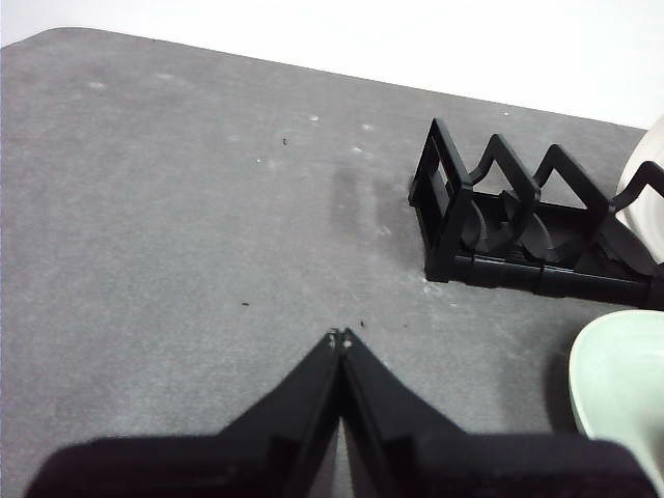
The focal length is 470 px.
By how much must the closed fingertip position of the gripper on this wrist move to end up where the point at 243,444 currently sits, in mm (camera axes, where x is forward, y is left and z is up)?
(-77, 11, 4)

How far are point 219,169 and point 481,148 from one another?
0.322m

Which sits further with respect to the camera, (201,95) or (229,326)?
(201,95)

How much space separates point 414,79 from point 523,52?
0.522 ft

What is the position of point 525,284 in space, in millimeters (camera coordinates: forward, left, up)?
(347, -136, -26)

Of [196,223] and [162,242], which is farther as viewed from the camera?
[196,223]

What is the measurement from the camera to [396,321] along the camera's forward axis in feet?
0.980

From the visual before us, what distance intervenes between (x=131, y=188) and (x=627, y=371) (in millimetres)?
363

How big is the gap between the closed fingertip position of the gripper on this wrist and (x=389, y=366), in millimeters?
143

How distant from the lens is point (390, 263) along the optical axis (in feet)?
1.139

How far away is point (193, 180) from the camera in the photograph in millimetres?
389

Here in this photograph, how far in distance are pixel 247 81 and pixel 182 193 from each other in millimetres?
294

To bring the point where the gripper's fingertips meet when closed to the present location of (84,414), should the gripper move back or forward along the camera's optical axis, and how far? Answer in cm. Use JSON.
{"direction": "forward", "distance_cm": 8.0}

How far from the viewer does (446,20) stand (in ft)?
2.185

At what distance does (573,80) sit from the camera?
2.339 feet

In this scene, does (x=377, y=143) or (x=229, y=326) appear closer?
(x=229, y=326)

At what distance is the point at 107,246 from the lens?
30.5 cm

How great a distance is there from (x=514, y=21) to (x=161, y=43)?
1.637 ft

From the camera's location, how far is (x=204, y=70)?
61.3 centimetres

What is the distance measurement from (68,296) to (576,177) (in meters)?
0.352

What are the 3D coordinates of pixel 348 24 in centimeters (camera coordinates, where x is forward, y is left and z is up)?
(67.1, -1.2, 32.0)

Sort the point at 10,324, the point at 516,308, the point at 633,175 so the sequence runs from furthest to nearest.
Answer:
1. the point at 633,175
2. the point at 516,308
3. the point at 10,324

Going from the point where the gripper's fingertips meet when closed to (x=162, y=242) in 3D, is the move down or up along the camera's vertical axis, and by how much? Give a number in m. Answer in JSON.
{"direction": "up", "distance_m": 0.032}

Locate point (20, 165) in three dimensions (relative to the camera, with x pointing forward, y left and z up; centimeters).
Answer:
(36.1, 24.4, 6.4)

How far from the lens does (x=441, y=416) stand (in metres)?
0.085

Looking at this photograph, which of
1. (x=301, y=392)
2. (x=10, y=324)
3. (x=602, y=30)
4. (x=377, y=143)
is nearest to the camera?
(x=301, y=392)

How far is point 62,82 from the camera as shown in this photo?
0.501 metres
